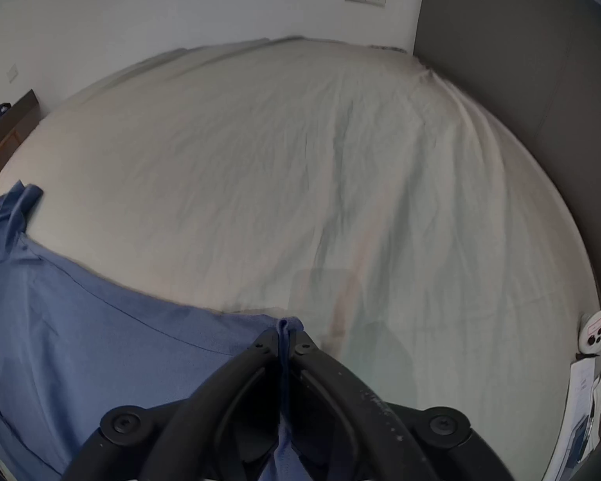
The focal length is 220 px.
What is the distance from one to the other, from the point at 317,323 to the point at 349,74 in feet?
1.76

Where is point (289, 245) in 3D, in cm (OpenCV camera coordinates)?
(-0.9, 0.4, 17.8)

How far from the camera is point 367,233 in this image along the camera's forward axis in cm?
18.7

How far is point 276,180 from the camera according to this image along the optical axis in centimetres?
21.5

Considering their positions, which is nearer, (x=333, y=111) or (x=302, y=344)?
(x=302, y=344)

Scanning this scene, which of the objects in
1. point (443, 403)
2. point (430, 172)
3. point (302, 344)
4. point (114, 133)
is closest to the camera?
point (302, 344)

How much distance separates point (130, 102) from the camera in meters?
0.37

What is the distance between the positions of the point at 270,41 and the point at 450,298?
104.5 cm

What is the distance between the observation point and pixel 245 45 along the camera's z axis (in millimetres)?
629

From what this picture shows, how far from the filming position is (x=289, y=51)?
54.7cm

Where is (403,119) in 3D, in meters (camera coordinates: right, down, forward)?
(0.172, -0.197, 0.306)

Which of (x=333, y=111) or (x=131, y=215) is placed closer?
(x=131, y=215)

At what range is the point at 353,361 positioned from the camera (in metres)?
0.13

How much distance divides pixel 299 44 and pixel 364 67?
370mm

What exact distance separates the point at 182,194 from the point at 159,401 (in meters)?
0.19

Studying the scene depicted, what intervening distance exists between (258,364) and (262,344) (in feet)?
0.05

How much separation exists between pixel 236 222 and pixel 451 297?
19.7 cm

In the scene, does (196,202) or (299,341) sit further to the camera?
(196,202)

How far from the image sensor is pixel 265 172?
0.726 ft

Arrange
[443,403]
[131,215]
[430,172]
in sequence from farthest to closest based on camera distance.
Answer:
1. [430,172]
2. [131,215]
3. [443,403]

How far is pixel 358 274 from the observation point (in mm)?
167

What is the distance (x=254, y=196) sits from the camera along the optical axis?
0.20 metres

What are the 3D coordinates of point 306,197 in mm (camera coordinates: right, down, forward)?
(5, -40, 205)
